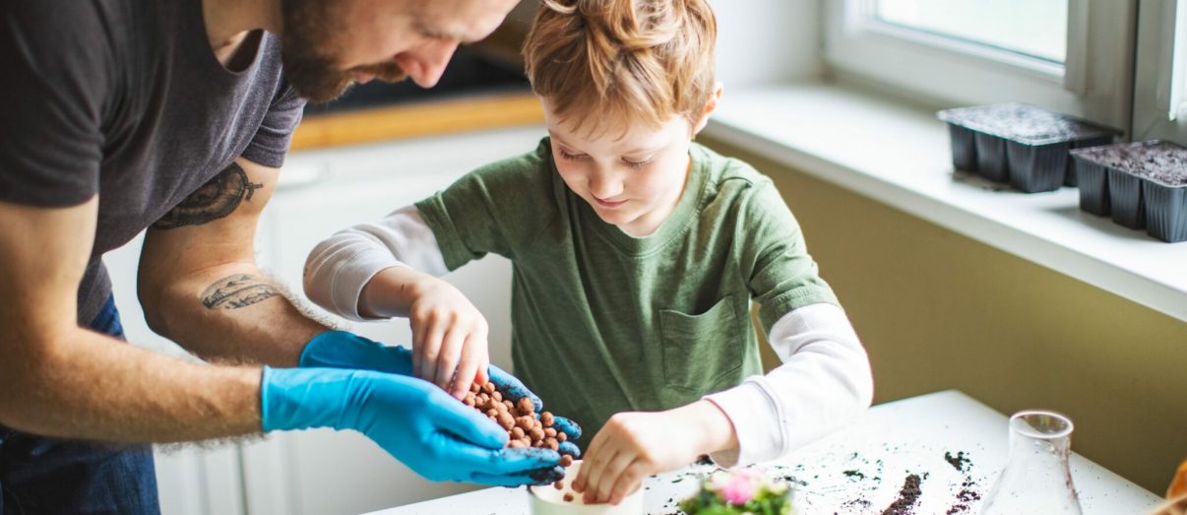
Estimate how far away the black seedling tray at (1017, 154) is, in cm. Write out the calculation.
Endpoints: (937, 114), (1117, 135)
Physical size ≈ 24.5 cm
Size in pixels = √((1117 - 937)² + (135 - 114)²) = 181 px
Focal length ≈ 1150 px
Distance from the camera = focal length · physical size / size in pixels = 1150 · 24.5 / 181 = 155.7 cm
